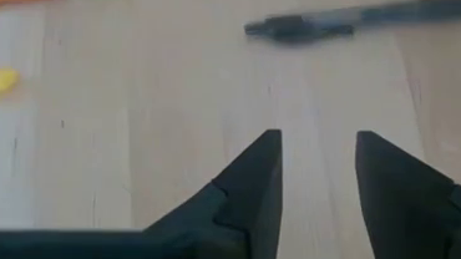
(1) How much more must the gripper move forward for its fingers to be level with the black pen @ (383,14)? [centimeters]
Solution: 10.4 centimeters
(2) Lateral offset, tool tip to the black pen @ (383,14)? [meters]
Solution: right: 0.040 meters
